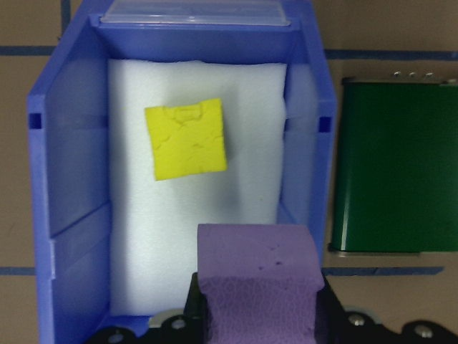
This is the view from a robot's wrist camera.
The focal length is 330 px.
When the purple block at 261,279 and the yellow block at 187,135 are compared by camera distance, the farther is the yellow block.
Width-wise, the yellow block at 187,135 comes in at 6.4 cm.
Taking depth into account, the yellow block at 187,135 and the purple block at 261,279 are 19.1 cm apart.
